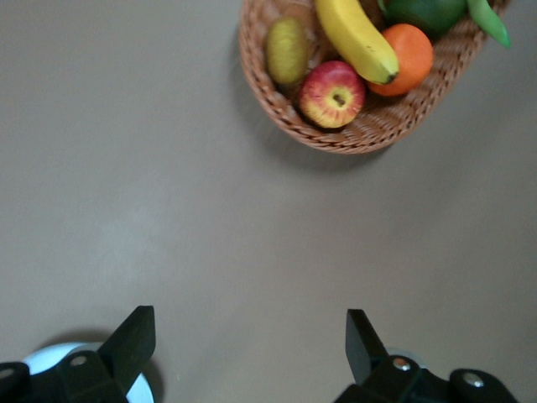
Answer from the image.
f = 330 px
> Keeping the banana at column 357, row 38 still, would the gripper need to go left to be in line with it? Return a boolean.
false
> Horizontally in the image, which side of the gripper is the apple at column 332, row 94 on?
right
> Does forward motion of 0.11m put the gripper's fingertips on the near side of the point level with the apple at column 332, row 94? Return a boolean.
true
